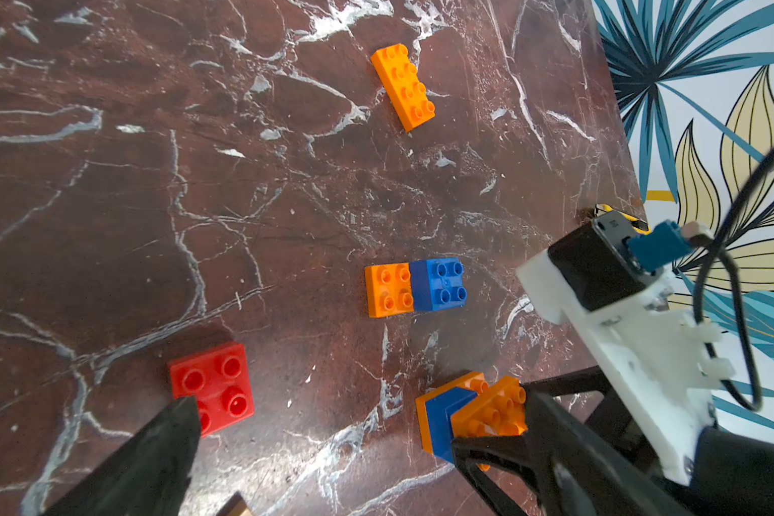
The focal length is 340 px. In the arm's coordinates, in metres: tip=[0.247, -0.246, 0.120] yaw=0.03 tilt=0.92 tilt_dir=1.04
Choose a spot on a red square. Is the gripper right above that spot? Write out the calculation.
Red square: at (214, 382)
Where the gripper would land: (244, 367)
Gap right in the picture ≈ -0.018 m
Gap up in the picture ≈ -0.002 m
Picture right, in the arm's axes = (cos(yaw), sin(yaw)) = (cos(0.03), sin(0.03)) = (1.000, 0.030)
Picture up, in the arm's axes = (-sin(yaw), cos(yaw)) = (-0.030, 1.000)
Move = gap right × picture right + gap up × picture up = -0.018 × (1.000, 0.030) + (-0.002) × (-0.030, 1.000) = (-0.018, -0.003) m
New position = tip + move = (0.247, -0.246) + (-0.018, -0.003) = (0.229, -0.249) m
Distance to move = √((-0.018)² + (-0.003)²) = 0.018 m
Lined up (within 0.02 m)? 0.018 < 0.02, so yes
